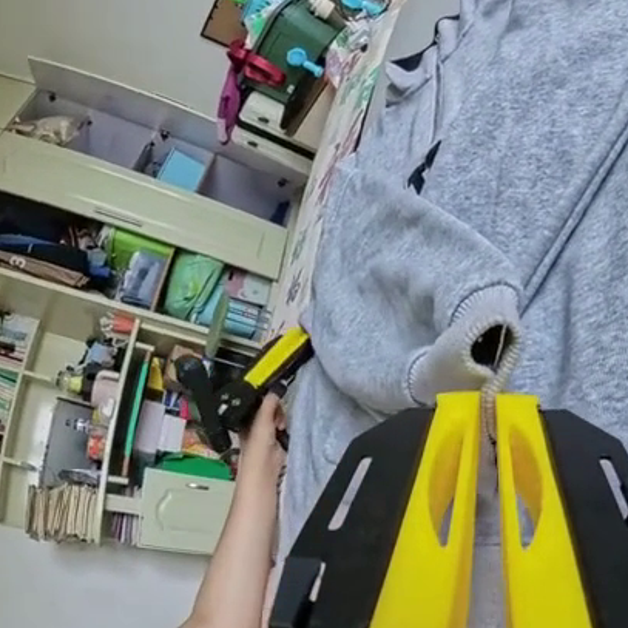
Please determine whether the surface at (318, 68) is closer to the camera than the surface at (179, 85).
yes
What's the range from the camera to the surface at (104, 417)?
That's 301cm.
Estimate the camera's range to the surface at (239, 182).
I'd say 422cm.
